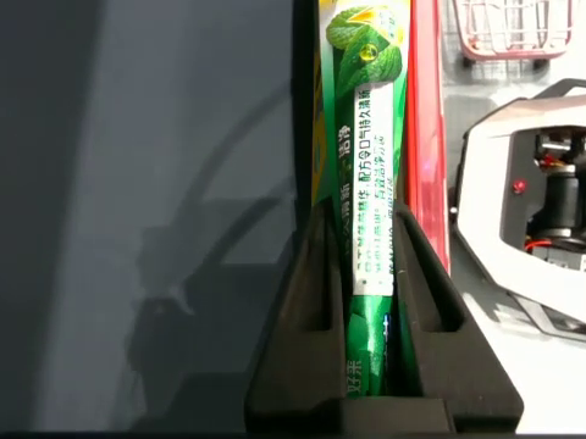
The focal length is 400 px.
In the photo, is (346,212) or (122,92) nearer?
(346,212)

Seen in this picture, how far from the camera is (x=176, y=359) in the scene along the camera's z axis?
162 mm

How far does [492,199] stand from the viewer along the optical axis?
79.3 centimetres

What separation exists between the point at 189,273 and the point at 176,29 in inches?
4.62

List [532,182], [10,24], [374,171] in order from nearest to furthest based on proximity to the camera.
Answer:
1. [374,171]
2. [10,24]
3. [532,182]

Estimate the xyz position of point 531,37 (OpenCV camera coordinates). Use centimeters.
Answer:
(61.4, -47.0, 97.4)

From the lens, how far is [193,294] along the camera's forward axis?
16.6 cm

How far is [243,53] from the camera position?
186mm

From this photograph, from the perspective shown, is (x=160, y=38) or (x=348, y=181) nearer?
(x=348, y=181)

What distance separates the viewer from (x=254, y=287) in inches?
6.42

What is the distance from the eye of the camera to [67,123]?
0.20 m

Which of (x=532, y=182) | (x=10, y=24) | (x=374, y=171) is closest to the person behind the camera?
(x=374, y=171)

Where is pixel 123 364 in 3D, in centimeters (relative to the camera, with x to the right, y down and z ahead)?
(-6.7, 5.8, 16.6)

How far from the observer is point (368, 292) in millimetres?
91

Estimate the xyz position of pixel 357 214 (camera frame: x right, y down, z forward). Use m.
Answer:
(0.016, -0.001, 0.099)

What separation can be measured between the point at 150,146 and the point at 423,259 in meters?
0.14

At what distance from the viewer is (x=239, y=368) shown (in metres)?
0.16

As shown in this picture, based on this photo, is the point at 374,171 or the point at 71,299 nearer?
the point at 374,171

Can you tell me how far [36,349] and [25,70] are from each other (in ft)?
0.44

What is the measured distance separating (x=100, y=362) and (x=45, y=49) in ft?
0.51

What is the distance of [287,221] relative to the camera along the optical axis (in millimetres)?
167

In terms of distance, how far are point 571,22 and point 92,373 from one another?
1.22 metres

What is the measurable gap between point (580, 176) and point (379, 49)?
906 mm
